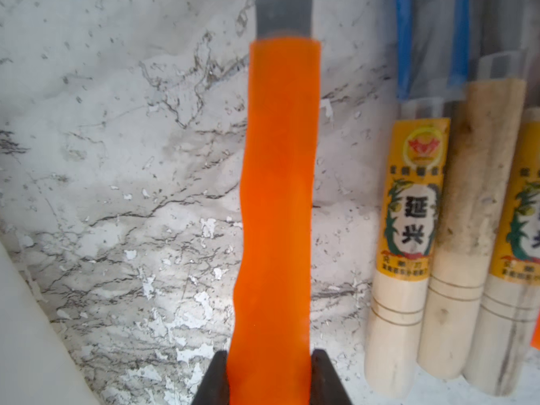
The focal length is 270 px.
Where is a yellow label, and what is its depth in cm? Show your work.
Position in the image: (419, 136)
Edges: (400, 279), (422, 119)
Size in pixels = √((422 - 400)² + (279 - 119)²) = 162 px
Real size ≈ 6.3 cm
Depth = focal length · real size / size in pixels = 270 · 6.3 / 162 = 10.5 cm
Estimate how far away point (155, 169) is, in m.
0.135
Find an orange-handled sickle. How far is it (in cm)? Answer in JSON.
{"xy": [270, 363], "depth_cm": 7.9}
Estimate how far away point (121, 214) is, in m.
0.144
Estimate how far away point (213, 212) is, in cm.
14.0
